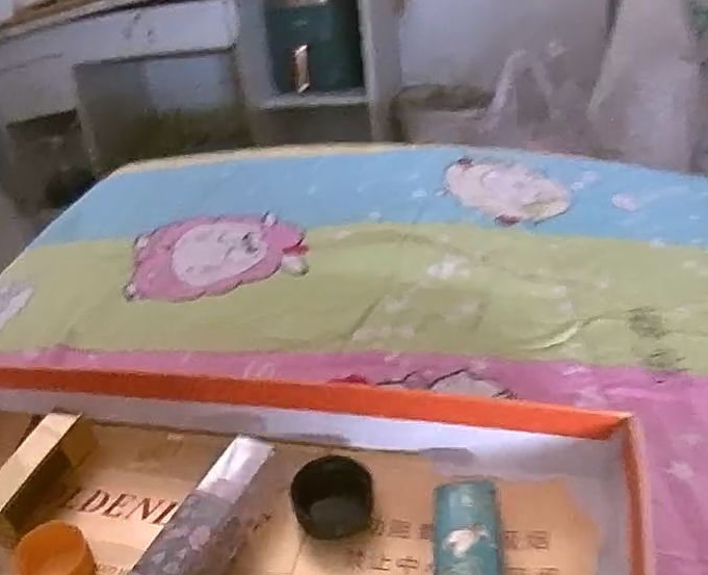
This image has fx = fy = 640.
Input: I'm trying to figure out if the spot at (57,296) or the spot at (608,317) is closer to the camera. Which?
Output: That would be the spot at (608,317).
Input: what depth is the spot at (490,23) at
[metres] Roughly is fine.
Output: I'd say 1.75 metres.
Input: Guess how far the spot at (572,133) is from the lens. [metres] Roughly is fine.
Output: Approximately 1.20 metres.
